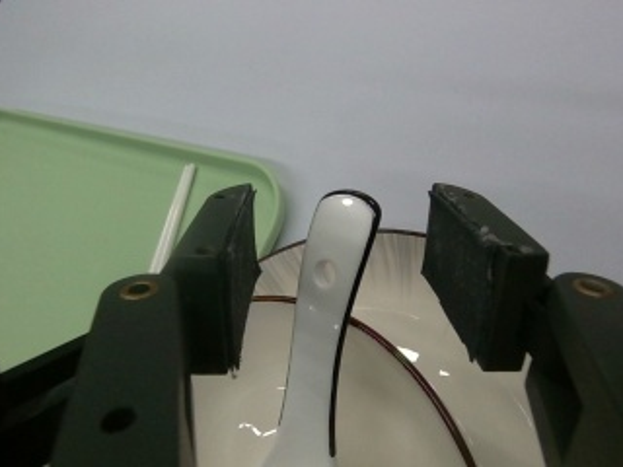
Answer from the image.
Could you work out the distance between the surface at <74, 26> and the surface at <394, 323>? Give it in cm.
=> ~46.0 centimetres
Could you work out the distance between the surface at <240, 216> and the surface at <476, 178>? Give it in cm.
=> ~13.2 centimetres
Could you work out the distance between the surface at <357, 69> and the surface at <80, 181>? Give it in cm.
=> ~21.0 centimetres
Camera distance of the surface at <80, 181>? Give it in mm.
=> ~305 millimetres
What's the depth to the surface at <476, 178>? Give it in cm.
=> ~18.7 centimetres
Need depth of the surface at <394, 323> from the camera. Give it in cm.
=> ~16.8 centimetres
